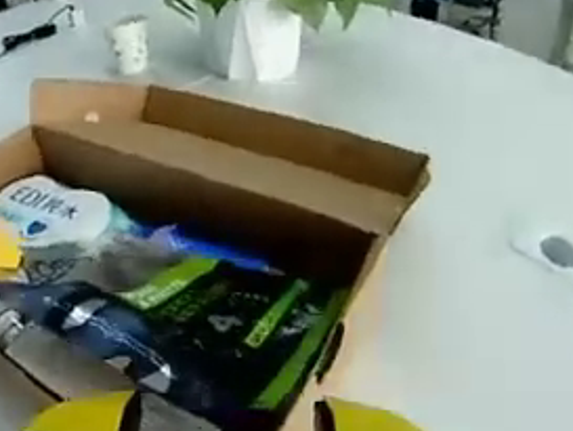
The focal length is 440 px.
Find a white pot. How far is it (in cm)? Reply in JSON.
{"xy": [250, 40], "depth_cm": 55.5}
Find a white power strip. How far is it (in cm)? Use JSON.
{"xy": [567, 261], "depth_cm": 29.1}
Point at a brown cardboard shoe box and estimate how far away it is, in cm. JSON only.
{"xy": [143, 152], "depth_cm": 29.9}
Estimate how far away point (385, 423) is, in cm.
8.6
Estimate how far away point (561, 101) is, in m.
0.541
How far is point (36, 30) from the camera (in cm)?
90.2
